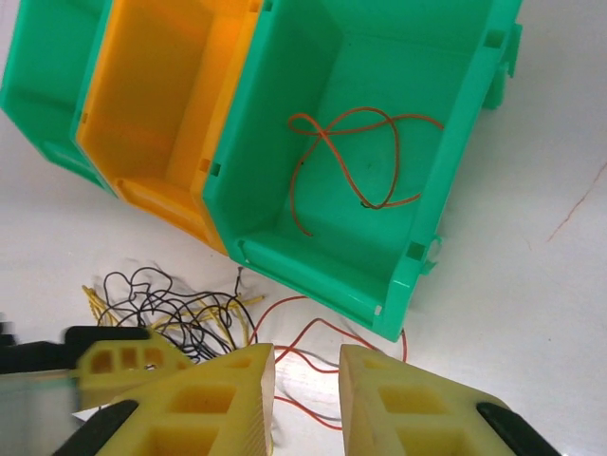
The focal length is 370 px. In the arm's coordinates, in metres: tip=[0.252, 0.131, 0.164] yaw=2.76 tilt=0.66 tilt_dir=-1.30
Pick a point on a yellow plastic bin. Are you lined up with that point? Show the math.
Yellow plastic bin: pixel (174, 56)
Spot straight below the gripper: (389, 307)
Offset right in the image ≈ -0.171 m
Offset up in the image ≈ 0.175 m
Image right, in the arm's axes = (cos(yaw), sin(yaw)) = (cos(2.76), sin(2.76)) = (-0.928, 0.372)
Image up, in the arm's axes = (-sin(yaw), cos(yaw)) = (-0.372, -0.928)
Move = offset right * image right + offset up * image up = -0.171 * (-0.928, 0.372) + 0.175 * (-0.372, -0.928) = (0.094, -0.226) m
Target = tip + move = (0.252, 0.131) + (0.094, -0.226) = (0.346, -0.095) m
Distance to move = sqrt(0.094^2 + (-0.226)^2) = 0.245 m
Lined up (within 0.02 m)? 0.245 >= 0.02, so no
